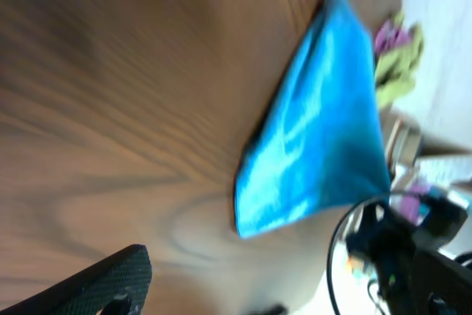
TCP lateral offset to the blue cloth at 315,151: right: 0.049 m
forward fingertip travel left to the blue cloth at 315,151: 0.267 m
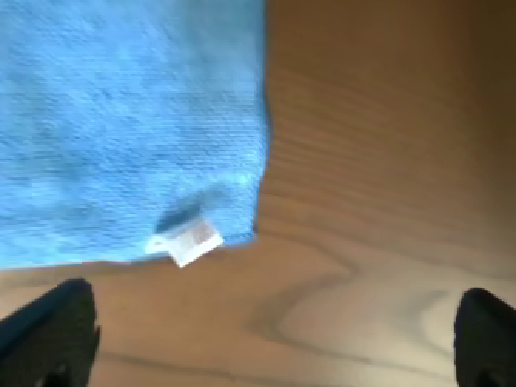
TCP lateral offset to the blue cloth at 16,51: left: 0.095 m
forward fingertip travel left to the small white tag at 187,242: 0.106 m
